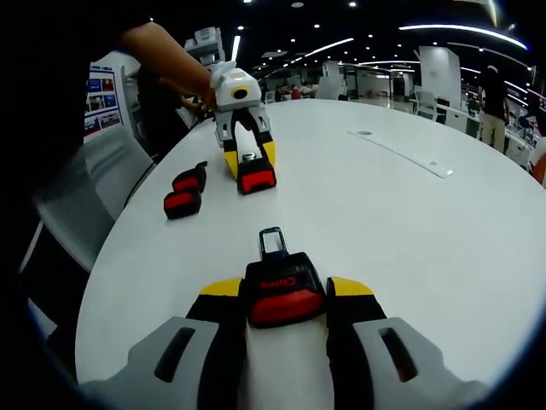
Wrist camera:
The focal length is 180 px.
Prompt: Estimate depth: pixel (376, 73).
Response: roughly 434.8 centimeters

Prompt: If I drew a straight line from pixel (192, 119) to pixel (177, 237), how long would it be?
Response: roughly 130.4 centimeters

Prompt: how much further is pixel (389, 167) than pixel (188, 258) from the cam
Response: roughly 9.8 centimeters

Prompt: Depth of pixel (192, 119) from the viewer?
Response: roughly 116.8 centimeters

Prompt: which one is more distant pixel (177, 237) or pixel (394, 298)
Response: pixel (177, 237)

